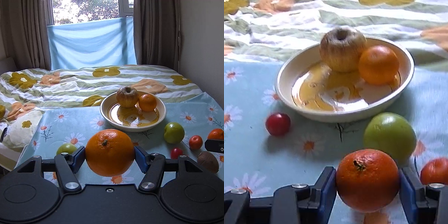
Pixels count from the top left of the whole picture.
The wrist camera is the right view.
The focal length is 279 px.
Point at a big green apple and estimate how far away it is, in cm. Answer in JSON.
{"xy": [390, 137], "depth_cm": 27.8}
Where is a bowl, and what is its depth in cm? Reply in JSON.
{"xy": [407, 64], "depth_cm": 39.5}
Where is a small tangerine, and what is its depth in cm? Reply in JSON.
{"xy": [367, 179], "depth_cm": 12.3}
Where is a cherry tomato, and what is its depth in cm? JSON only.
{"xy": [278, 124], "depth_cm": 34.2}
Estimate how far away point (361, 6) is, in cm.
112.8
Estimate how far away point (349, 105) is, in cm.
37.4
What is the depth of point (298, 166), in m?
0.31
